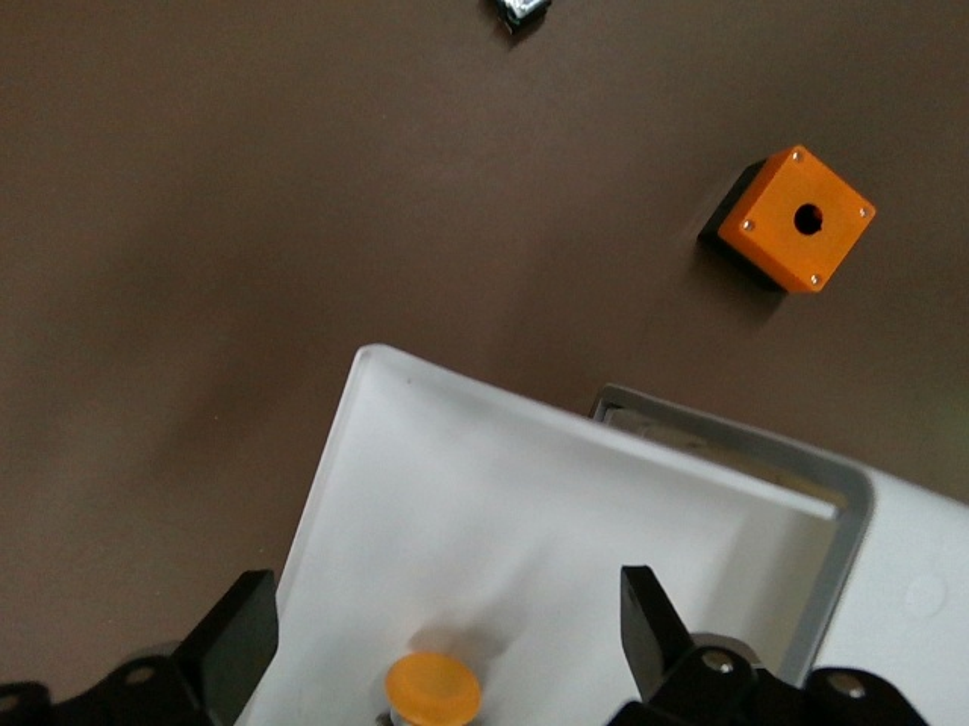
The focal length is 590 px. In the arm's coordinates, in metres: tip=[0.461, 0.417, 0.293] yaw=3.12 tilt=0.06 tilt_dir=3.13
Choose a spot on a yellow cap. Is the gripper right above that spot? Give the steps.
Yellow cap: at (432, 688)
Where the gripper would land: (447, 491)
Gap right in the picture ≈ -0.007 m
Gap up in the picture ≈ -0.083 m
Picture right, in the arm's axes = (cos(yaw), sin(yaw)) = (cos(3.12), sin(3.12)) = (-1.000, 0.022)
Picture up, in the arm's axes = (-sin(yaw), cos(yaw)) = (-0.022, -1.000)
Move = gap right × picture right + gap up × picture up = -0.007 × (-1.000, 0.022) + (-0.083) × (-0.022, -1.000) = (0.009, 0.083) m
Goal = tip + move = (0.461, 0.417) + (0.009, 0.083) = (0.470, 0.500) m
Length of the move = √(0.009² + 0.083²) = 0.083 m
Lined up (within 0.02 m)? 0.083 ≥ 0.02, so no
